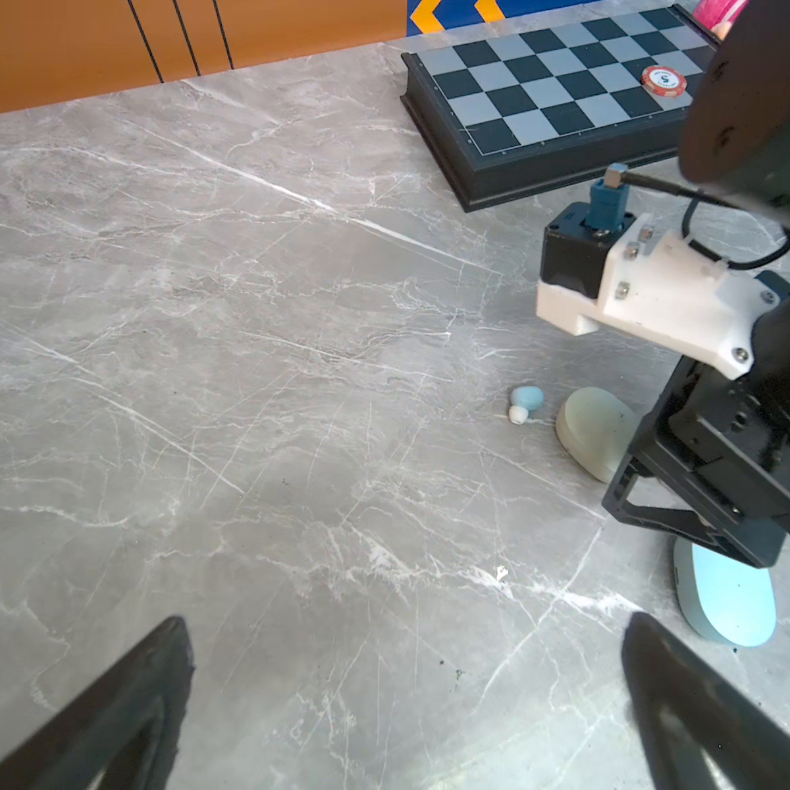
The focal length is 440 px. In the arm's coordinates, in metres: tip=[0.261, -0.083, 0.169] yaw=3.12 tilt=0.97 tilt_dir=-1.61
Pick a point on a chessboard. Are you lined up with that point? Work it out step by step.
Chessboard: at (526, 108)
Where the gripper would land if lowered vertically: (393, 647)
Offset right in the image ~ 0.110 m
Offset up in the image ~ 0.379 m
Image right, in the arm's axes = (cos(yaw), sin(yaw)) = (cos(3.12), sin(3.12)) = (-1.000, 0.022)
Image up, in the arm's axes = (-sin(yaw), cos(yaw)) = (-0.022, -1.000)
Move = offset right * image right + offset up * image up = 0.110 * (-1.000, 0.022) + 0.379 * (-0.022, -1.000) = (-0.118, -0.377) m
Goal = tip + move = (0.261, -0.083) + (-0.118, -0.377) = (0.143, -0.460) m
Length of the move = sqrt((-0.118)**2 + (-0.377)**2) = 0.395 m
Lined up (within 0.02 m)? 0.395 >= 0.02, so no
